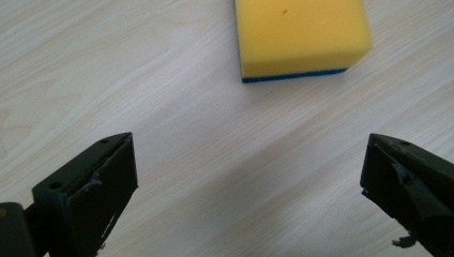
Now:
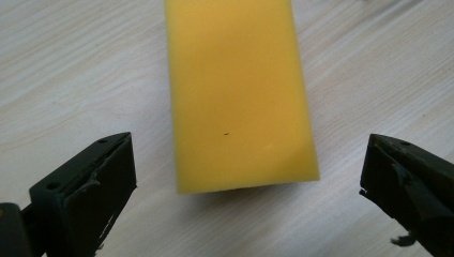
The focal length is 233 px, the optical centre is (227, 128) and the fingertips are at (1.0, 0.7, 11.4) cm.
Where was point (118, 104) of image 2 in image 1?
[177, 15]
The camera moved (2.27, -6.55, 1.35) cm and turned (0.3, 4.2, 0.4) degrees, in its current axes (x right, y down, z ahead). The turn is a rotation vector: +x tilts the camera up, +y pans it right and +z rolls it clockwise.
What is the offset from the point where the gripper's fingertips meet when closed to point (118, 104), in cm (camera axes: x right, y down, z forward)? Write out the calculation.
Match in image 1: (177, 15)
Lens distortion: small
Corrected for the turn = (177, 15) rotated by (-0.3, -4.2, -0.4) degrees = (158, 15)
Parallax in y = 15 - 104 = -89 px
Pixels from centre = 15 - 128 = -113 px
Depth = (focal length · move down - pixels from centre · move ahead) / parallax = (233 · (-6.55) - (-113) · 1.35) / (-89) = (-1526.15 - (-152.55)) / (-89) = -1373.6 / (-89) = 15.4 cm
Right of the camera = (x - centre x) · depth / focal length = (118 - 227) · 15.4 / 233 = -7.2 cm
Down from the camera = (y - centre y) · depth / focal length = (104 - 128) · 15.4 / 233 = -1.6 cm
From the fingertips = (right, down, depth) - fingertips = (-7.2, -1.6, 15.4) - (1.0, 0.7, 11.4) = (-8.2, -2.3, 4.0) cm
Between the fingers? no
